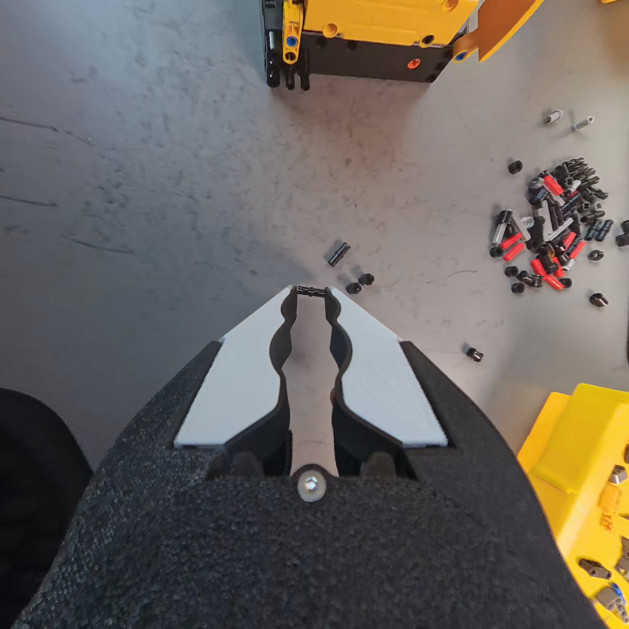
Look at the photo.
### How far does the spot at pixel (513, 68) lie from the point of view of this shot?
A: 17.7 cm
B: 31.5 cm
A

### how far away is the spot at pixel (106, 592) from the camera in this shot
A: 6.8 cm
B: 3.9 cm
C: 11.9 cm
B

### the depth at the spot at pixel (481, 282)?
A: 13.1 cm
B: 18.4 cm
B

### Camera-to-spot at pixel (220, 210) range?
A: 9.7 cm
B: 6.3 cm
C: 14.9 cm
C

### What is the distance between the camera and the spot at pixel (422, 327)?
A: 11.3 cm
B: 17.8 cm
B

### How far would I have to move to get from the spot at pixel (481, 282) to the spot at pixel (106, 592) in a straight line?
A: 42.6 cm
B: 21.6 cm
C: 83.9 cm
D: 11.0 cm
B

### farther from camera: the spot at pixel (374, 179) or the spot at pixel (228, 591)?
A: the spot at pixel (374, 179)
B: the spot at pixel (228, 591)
A

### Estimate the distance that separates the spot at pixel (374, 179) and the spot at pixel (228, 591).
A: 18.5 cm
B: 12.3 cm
A

